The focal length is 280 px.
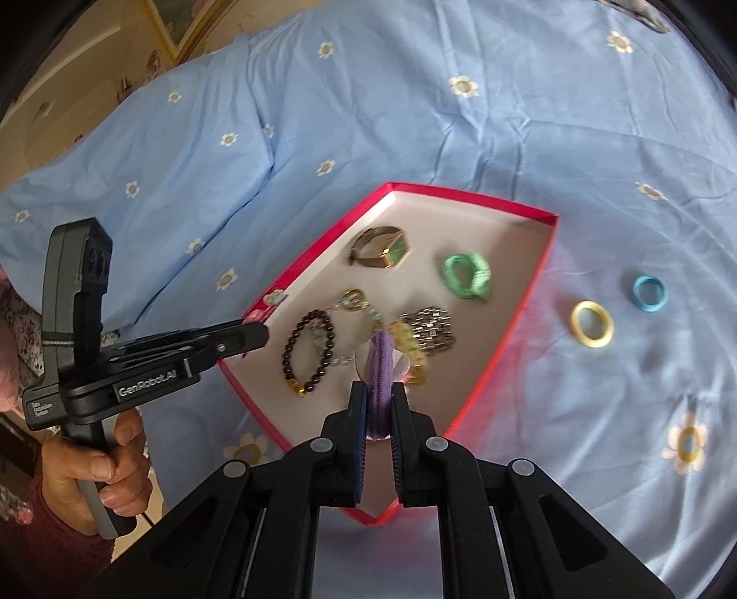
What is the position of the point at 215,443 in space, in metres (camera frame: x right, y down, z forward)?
(-0.143, 0.115, 0.209)

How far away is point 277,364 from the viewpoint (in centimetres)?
24.0

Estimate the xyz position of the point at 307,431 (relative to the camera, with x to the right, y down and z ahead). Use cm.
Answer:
(-4.9, 8.5, 19.2)

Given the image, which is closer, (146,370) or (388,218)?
(146,370)

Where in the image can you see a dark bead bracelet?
[308,352]

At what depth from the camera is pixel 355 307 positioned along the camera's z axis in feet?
0.820

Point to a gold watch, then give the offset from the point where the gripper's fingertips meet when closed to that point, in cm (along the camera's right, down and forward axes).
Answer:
(383, 249), offset (0.8, -9.8, 13.1)

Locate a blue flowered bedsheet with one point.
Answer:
(415,114)

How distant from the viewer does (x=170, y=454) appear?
0.759ft

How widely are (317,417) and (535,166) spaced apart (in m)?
0.396

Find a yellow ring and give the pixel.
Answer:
[592,324]

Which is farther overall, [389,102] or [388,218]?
[389,102]

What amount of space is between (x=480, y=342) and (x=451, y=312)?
0.037m

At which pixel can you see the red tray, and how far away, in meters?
(465, 345), 0.197 meters

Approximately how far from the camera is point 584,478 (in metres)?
0.106

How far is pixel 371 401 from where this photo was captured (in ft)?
0.358

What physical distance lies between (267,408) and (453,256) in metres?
0.205

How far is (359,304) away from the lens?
250 millimetres

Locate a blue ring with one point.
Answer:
(650, 294)

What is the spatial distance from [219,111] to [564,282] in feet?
2.948

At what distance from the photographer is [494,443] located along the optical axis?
0.144 m

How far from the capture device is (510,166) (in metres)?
0.319

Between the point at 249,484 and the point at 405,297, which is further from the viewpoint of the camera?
the point at 405,297
